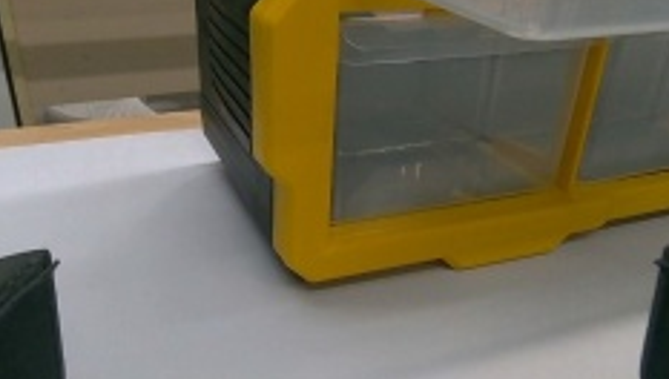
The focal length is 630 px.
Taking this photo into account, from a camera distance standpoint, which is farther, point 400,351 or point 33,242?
point 33,242

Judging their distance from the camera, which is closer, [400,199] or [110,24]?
[400,199]

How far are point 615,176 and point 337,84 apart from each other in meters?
0.16

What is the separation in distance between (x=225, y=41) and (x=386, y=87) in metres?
0.08

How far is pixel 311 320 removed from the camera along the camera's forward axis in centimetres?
23.4

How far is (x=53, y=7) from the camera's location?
1258mm

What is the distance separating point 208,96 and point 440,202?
13.6 centimetres

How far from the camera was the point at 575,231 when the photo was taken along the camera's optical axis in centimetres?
29.0

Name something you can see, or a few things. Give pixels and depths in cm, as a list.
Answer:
- organizer (302, 107): 20.8 cm

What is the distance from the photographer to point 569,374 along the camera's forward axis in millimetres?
215

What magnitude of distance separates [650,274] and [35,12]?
4.223 feet

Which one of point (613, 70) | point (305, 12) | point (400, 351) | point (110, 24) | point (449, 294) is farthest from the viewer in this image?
point (110, 24)

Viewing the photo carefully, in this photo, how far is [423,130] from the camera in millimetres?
251

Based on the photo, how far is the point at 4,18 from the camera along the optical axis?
1228 mm

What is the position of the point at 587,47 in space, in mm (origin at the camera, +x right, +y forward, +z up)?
(101, 264, 57)

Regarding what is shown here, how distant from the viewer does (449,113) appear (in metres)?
0.25

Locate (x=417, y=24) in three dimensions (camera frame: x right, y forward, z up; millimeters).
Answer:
(28, 218, 55)

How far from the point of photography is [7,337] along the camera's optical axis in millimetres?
73
